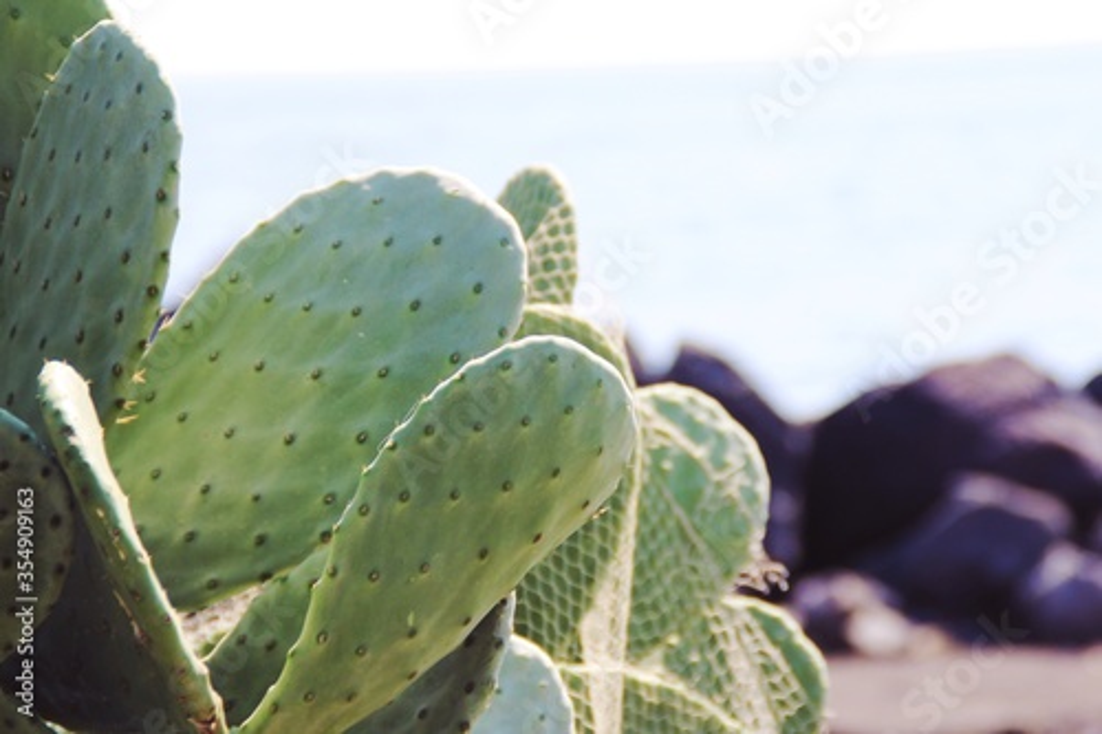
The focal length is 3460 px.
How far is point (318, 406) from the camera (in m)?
2.23
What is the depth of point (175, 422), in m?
2.28
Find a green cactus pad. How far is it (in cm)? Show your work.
Location: (307, 369)
Edge pixels: (148, 545), (470, 188)
Apparent size = √((470 − 148)² + (545 − 188)²) = 481 px
Physical size ≈ 31.2 cm
Distance = focal length × physical size ÷ apparent size = 3460 × 31.2 ÷ 481 = 224.4 cm
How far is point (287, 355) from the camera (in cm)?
225.7
